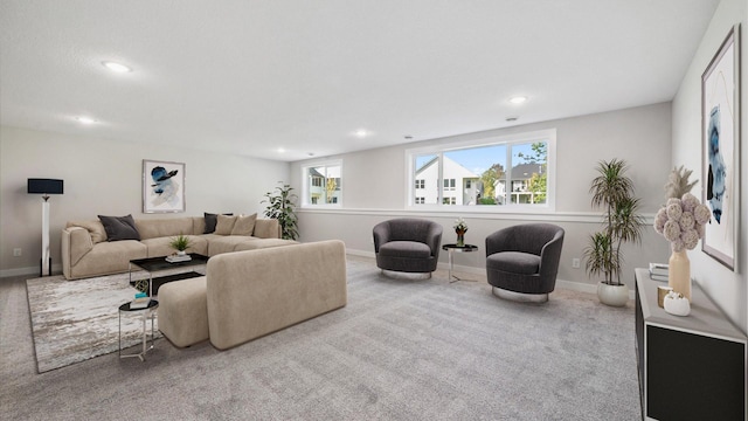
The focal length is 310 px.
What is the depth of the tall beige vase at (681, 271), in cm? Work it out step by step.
Edge pixels: (684, 250), (684, 297)
Physical span ≈ 24.5 cm
Span in the image = 297 − 250 = 47 px
Depth = focal length × physical span / span in the image = 310 × 24.5 / 47 = 161.6 cm
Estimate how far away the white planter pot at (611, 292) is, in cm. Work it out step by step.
Edge pixels: (597, 294), (629, 294)
Physical span ≈ 34.8 cm
Span in the image = 629 − 597 = 32 px
Depth = focal length × physical span / span in the image = 310 × 34.8 / 32 = 337.1 cm
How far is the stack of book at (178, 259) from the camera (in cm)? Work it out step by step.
Edge pixels: (164, 259), (191, 258)
Physical span ≈ 35.4 cm
Span in the image = √((191 − 164)² + (259 − 258)²) = 27 px
Depth = focal length × physical span / span in the image = 310 × 35.4 / 27 = 406.4 cm
